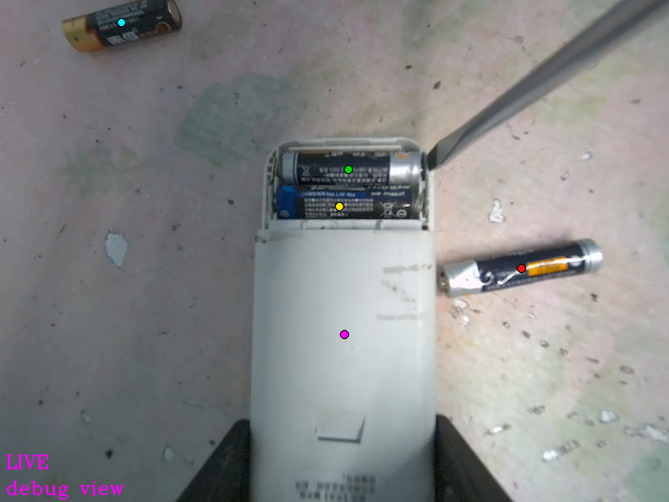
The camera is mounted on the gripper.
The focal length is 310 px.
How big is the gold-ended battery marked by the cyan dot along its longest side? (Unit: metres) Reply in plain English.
Around 0.045 m long.
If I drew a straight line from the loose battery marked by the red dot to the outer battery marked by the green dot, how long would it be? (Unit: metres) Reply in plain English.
Approximately 0.058 m.
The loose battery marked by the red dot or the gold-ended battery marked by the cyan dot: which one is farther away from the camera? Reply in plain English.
The gold-ended battery lies farther out.
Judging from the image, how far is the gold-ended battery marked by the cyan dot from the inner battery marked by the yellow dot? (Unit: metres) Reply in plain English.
Best guess: 0.107 m.
